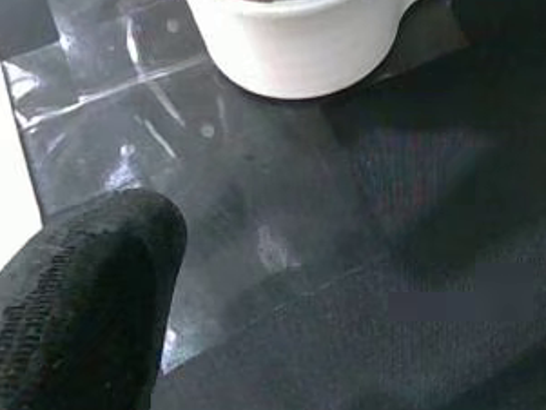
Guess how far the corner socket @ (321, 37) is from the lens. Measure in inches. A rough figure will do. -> Around 7 in.
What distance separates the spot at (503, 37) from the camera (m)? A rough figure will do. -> The spot at (503, 37) sits about 0.20 m away.
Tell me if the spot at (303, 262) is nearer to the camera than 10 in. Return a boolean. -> True
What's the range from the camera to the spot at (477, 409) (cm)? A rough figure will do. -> Estimated at 16 cm.
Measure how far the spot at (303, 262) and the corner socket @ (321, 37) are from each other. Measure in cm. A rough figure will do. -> Best guess: 5 cm.
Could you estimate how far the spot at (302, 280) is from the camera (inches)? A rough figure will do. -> Approximately 7 in.
